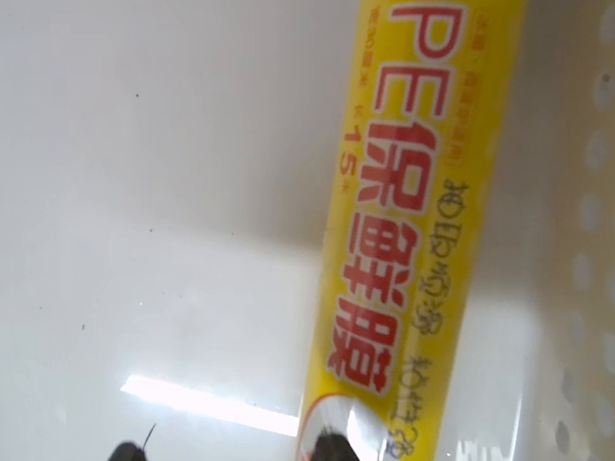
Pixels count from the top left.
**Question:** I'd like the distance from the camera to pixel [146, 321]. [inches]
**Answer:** 6.3 in

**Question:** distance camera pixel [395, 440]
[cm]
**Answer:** 12.2 cm

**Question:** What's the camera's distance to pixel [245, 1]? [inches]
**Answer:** 5.6 in

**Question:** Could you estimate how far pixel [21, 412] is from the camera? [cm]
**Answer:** 16.8 cm

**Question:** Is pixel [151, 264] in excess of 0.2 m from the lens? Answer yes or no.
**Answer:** No

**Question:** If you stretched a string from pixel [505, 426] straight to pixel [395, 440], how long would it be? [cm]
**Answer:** 5.4 cm

